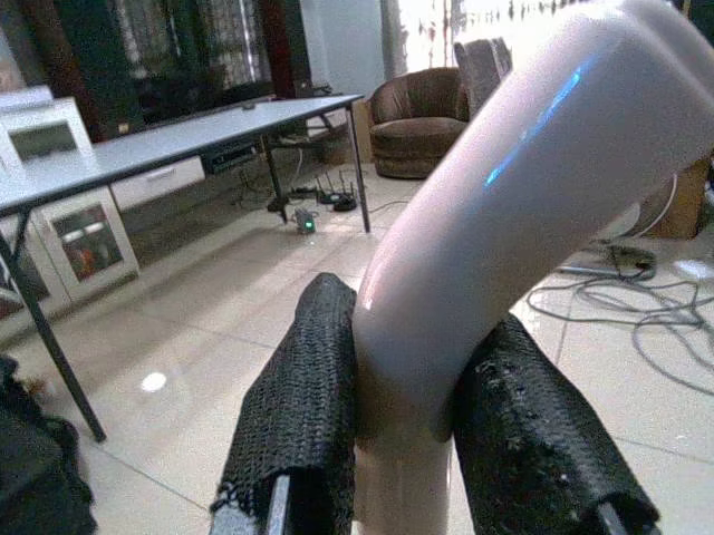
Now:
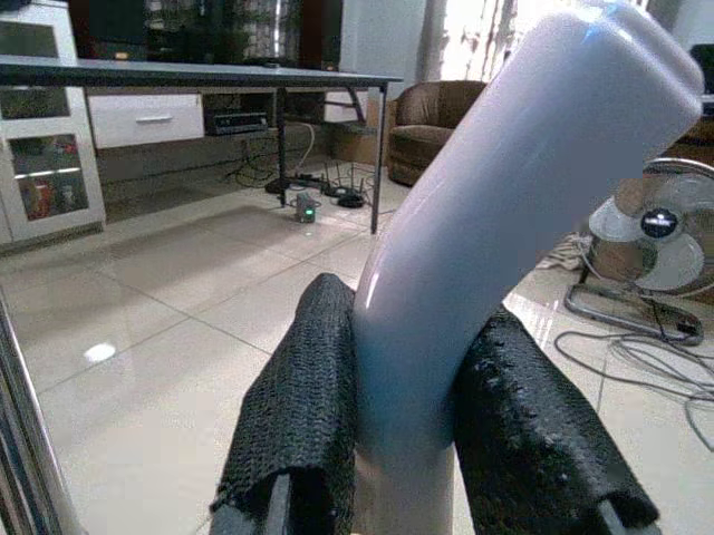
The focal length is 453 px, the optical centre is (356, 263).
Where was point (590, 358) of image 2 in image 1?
[557, 307]
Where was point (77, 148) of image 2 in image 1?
[105, 214]
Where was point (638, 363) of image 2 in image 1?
[597, 304]
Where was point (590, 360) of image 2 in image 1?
[557, 309]
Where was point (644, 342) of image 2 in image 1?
[604, 285]
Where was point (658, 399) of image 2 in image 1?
[611, 331]
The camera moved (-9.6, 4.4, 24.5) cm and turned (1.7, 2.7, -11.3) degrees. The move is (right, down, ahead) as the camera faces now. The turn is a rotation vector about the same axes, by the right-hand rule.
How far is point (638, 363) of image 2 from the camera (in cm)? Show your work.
Match in image 1: (597, 304)
Lens distortion: small
With the camera's turn undone = (597, 304) rotated by (-1.7, -2.7, 11.3) degrees = (558, 360)
Disparity in x = 558 - 638 = -80 px
Pixels from centre = 558 - 356 = 202 px
Depth = (focal length * move right - pixels from centre * move ahead) / disparity = (453 * (-9.6) - 202 * 24.5) / (-80) = (-4348.8 - 4949) / (-80) = -9297.8 / (-80) = 116.2 cm
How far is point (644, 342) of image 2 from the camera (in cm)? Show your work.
Match in image 1: (604, 285)
Lens distortion: small
With the camera's turn undone = (604, 285) rotated by (-1.7, -2.7, 11.3) degrees = (568, 343)
Disparity in x = 568 - 644 = -76 px
Pixels from centre = 568 - 356 = 212 px
Depth = (focal length * move right - pixels from centre * move ahead) / disparity = (453 * (-9.6) - 212 * 24.5) / (-76) = (-4348.8 - 5194) / (-76) = -9542.8 / (-76) = 125.6 cm
